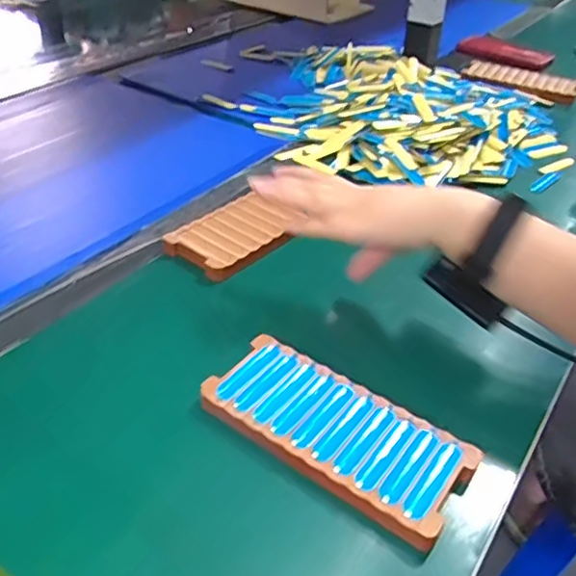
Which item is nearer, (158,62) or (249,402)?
(249,402)

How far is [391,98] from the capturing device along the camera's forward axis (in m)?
0.790

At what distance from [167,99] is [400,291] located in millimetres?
543

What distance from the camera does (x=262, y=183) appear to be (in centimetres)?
48.5

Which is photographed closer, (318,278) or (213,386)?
(213,386)

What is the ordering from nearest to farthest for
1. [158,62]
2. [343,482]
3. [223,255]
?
[343,482], [223,255], [158,62]

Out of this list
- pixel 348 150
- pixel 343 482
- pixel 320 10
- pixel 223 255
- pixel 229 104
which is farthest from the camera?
pixel 320 10

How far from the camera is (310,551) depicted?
346mm

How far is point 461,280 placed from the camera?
1.507 feet

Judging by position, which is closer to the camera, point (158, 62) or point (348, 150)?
point (348, 150)

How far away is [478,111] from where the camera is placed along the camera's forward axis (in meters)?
0.763

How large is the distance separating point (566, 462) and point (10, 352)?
1.862 ft

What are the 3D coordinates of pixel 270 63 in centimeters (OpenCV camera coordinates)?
(-3.0, -38.2, 102.4)

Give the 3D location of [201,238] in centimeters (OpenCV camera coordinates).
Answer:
(-8.1, -4.6, 56.4)

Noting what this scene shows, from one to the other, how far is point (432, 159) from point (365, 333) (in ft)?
0.867

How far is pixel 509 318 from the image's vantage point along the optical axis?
0.464 meters

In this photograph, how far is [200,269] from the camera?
547mm

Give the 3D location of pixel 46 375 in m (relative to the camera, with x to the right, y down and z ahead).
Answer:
(-0.171, 0.062, 0.429)

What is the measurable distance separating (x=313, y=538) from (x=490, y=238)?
9.27 inches

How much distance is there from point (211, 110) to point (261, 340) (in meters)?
0.497

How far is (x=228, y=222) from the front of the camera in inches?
23.21

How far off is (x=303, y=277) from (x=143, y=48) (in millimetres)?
752

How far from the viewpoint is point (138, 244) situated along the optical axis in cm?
57.3
